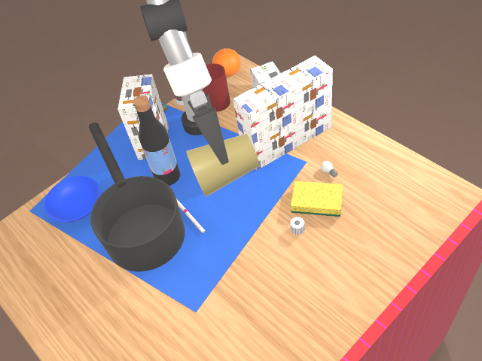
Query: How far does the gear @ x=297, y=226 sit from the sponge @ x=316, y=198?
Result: 7.4 centimetres.
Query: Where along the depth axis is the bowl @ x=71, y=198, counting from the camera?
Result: 116.8 centimetres.
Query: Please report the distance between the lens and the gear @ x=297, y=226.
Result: 103.5 centimetres.
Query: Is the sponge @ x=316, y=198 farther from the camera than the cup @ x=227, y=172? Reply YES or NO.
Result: YES.
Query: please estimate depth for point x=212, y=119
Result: 83.7 centimetres.
